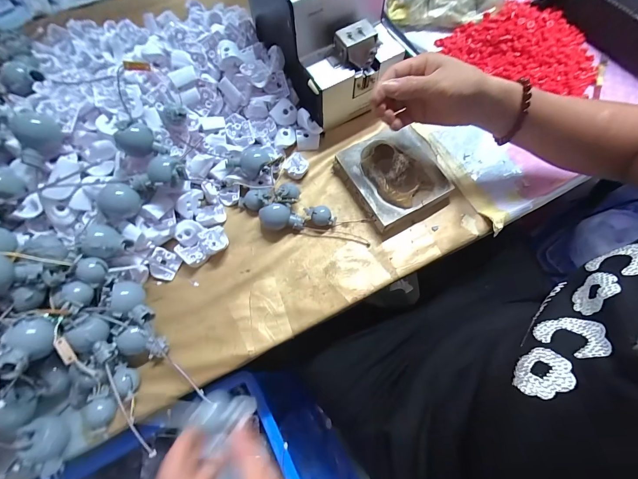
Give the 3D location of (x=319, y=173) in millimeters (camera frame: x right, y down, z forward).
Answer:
(1, -89, 409)

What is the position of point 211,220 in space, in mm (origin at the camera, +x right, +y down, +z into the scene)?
(-132, -23, 379)

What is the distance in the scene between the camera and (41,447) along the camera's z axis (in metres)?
0.283

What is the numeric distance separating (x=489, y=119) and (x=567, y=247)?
2.120 ft

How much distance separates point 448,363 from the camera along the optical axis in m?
0.329

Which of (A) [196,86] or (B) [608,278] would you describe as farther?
(A) [196,86]

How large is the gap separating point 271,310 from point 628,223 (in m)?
0.962

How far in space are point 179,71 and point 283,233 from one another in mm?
253

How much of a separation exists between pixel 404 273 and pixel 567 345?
186 mm

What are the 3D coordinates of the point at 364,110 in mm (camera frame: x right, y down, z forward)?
(66, -182, 429)

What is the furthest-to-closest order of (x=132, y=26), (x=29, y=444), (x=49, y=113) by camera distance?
(x=132, y=26), (x=49, y=113), (x=29, y=444)

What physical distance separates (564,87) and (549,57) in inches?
1.98

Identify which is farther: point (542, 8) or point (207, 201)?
point (542, 8)

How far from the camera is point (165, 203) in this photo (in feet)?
1.175

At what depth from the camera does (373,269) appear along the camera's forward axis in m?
0.355

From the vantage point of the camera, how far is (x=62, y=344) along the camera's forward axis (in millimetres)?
269

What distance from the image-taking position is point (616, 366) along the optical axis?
15.1cm

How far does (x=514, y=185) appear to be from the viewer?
1.278 ft

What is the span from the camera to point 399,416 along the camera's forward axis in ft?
1.058

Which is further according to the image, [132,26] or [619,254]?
[132,26]

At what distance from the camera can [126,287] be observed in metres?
0.324

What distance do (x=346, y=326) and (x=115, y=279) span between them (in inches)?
10.84

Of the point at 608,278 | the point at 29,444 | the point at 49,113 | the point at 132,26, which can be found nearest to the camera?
the point at 608,278
